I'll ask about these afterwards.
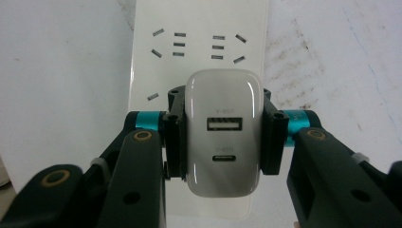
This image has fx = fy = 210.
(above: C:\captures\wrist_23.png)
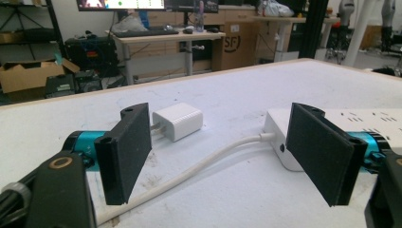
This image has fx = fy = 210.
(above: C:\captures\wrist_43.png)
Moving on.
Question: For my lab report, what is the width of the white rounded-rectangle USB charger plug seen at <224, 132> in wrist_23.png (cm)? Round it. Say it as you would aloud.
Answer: Three centimetres

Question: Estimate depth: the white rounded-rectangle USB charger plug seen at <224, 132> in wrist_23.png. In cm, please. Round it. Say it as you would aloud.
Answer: Nine centimetres

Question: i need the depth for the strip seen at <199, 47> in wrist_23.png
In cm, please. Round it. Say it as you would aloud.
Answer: Thirteen centimetres

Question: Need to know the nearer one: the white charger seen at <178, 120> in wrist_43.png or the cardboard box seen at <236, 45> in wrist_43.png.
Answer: The white charger

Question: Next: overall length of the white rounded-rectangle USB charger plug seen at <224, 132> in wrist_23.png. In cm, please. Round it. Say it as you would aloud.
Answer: Six centimetres

